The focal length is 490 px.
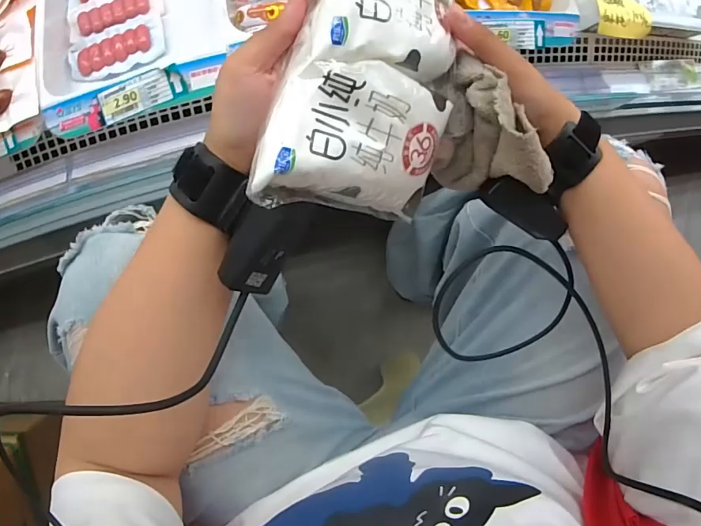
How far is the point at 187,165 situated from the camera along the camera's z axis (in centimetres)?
27.5

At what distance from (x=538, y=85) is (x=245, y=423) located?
340 millimetres

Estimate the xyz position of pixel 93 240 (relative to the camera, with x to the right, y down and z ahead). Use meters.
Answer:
(-0.207, -0.019, 0.353)

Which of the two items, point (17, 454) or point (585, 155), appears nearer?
point (585, 155)

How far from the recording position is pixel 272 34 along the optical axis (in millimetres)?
245

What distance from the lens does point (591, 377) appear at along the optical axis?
0.412 m

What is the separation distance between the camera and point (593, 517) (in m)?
0.259

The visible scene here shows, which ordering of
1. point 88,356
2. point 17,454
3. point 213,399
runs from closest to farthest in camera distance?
point 88,356 → point 213,399 → point 17,454

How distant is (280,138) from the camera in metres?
0.225

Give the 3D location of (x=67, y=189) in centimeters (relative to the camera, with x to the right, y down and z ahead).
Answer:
(-32.6, -8.5, 48.6)

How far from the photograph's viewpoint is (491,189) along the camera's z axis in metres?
0.326

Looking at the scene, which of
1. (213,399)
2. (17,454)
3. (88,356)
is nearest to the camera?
(88,356)

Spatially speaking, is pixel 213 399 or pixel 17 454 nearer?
pixel 213 399

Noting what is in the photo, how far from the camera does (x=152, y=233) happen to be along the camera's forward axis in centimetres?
28.6

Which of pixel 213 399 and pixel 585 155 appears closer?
pixel 585 155

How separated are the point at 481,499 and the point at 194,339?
7.96 inches

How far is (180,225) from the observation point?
27.3cm

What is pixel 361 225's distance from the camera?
1013 millimetres

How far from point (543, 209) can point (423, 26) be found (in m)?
0.160

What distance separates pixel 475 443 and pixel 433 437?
0.112ft

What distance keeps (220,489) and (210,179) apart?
0.269 m

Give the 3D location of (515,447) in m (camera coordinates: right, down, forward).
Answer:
(0.132, 0.149, 0.356)

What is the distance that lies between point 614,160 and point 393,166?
17.3 cm
